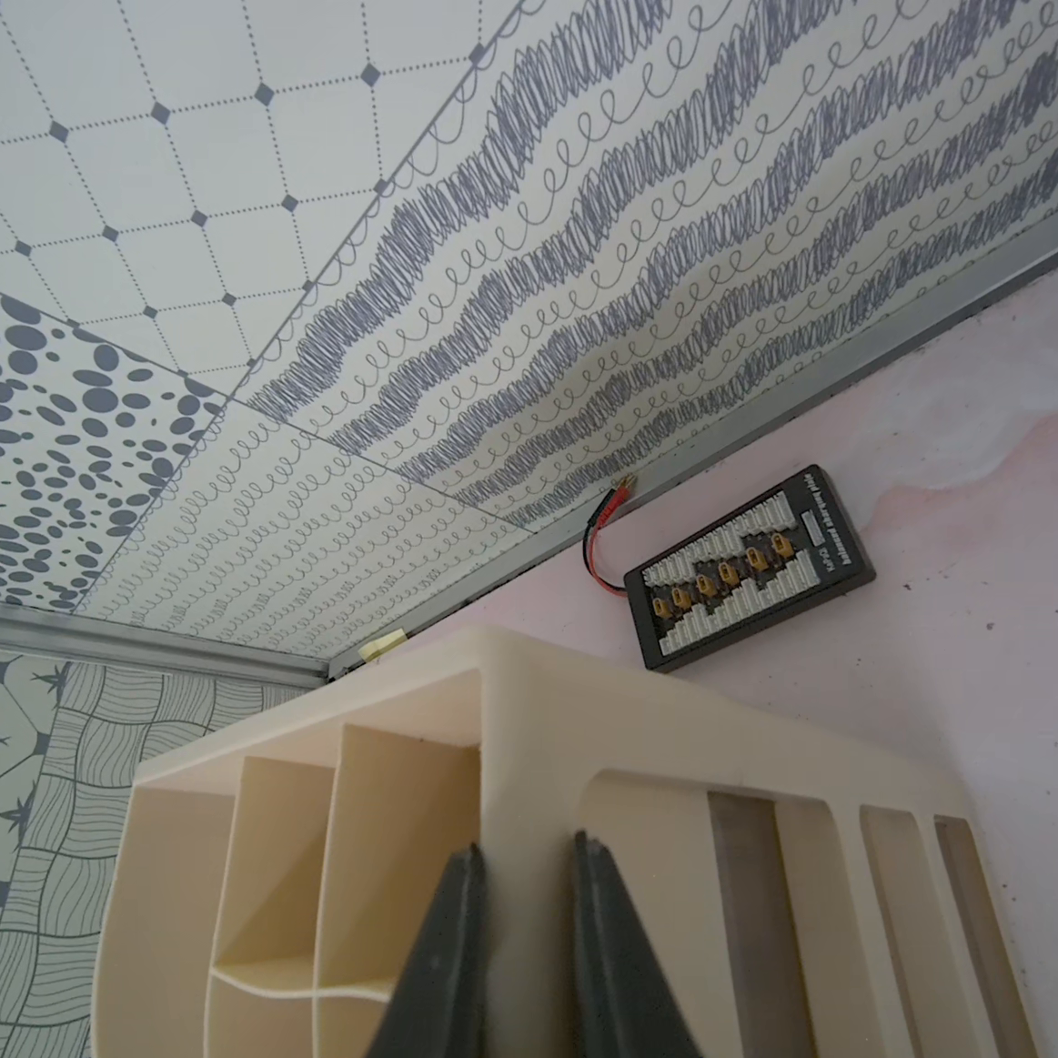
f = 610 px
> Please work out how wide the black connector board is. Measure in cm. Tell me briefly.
The span of the black connector board from edge to edge is 6.8 centimeters.
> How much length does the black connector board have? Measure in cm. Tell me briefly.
The real-world length of the black connector board comes to approximately 14.1 centimeters.
